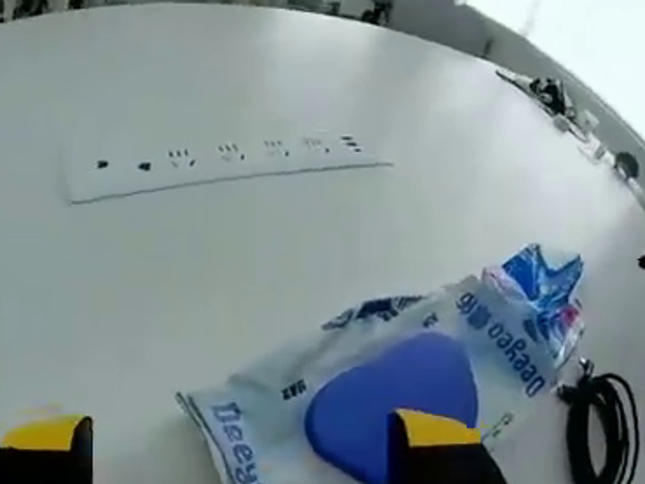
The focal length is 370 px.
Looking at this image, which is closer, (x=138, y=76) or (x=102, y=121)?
(x=102, y=121)

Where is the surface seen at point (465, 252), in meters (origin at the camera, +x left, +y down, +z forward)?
(-0.126, 0.008, 0.305)

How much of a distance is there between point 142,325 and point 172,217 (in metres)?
0.082

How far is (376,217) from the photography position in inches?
11.55

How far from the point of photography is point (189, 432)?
0.145 meters

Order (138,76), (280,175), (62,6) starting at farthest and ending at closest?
(62,6), (138,76), (280,175)

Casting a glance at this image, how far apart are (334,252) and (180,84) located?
0.849 ft

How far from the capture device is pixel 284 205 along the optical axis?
0.268 meters

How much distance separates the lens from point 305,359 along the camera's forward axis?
0.580 ft

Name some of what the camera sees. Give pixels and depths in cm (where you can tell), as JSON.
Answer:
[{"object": "round blue lid", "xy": [390, 406]}, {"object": "white power strip", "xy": [219, 161], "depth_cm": 27.9}, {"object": "blue tissue pack", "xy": [540, 294]}, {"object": "black cable coil", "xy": [598, 434]}]

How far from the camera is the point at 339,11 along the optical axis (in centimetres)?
243.1

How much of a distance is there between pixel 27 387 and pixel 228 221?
162 mm

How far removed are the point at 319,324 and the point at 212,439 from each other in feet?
0.311

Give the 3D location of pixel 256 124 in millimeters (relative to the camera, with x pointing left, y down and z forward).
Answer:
(60, -111, 334)

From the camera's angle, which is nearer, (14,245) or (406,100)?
(14,245)

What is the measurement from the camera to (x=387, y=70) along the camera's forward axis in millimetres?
600

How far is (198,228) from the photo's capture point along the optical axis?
0.228m

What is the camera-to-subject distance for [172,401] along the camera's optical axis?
15.2 cm
